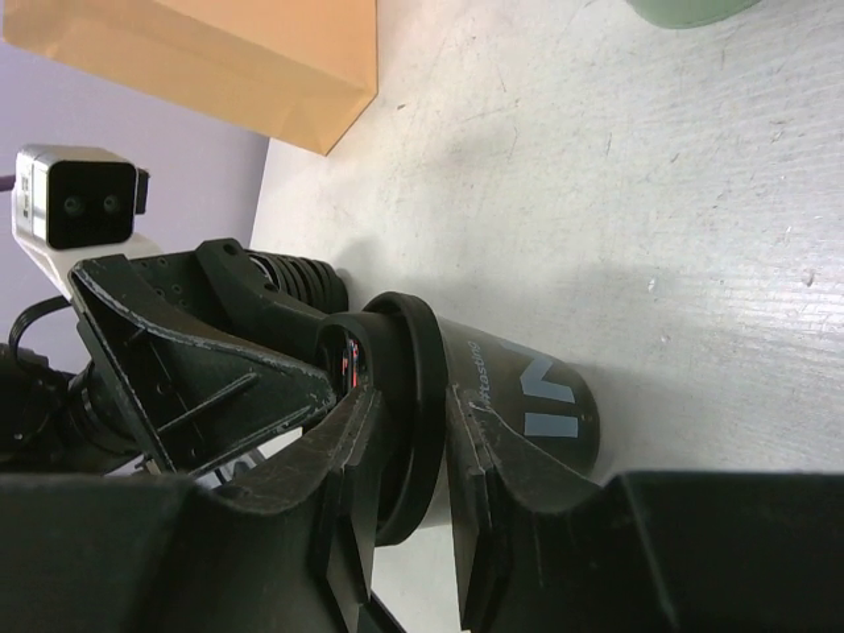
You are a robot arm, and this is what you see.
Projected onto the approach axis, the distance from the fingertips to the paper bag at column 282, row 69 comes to 14.0 inches.
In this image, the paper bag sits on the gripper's left.
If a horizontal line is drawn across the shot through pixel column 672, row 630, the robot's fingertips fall above it.
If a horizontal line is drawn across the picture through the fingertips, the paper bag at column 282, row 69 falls above it.
